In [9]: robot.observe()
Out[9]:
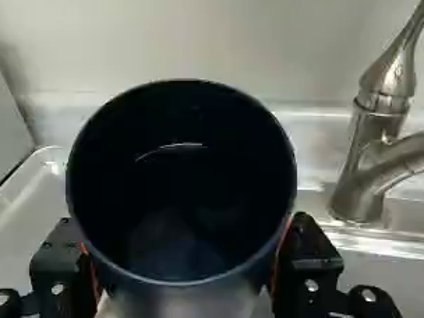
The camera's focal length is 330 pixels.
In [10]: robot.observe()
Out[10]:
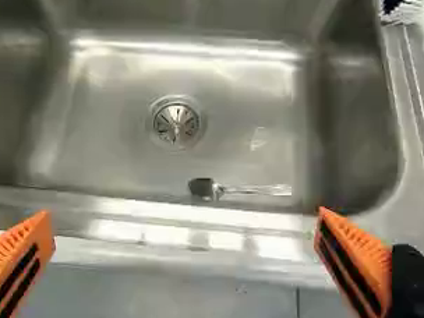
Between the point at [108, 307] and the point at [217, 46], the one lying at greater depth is the point at [108, 307].
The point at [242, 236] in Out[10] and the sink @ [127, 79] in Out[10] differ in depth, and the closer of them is the point at [242, 236] in Out[10].
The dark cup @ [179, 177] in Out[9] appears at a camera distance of 16 centimeters.
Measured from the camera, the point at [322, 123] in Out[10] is 57 centimeters away.
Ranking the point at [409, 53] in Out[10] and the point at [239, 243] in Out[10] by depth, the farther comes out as the point at [409, 53] in Out[10].
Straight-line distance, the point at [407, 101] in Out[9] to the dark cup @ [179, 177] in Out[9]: 26 centimeters.
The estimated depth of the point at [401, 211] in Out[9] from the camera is 42 centimeters.
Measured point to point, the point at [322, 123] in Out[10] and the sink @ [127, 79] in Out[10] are 37 centimeters apart.
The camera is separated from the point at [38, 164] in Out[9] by 52 centimeters.
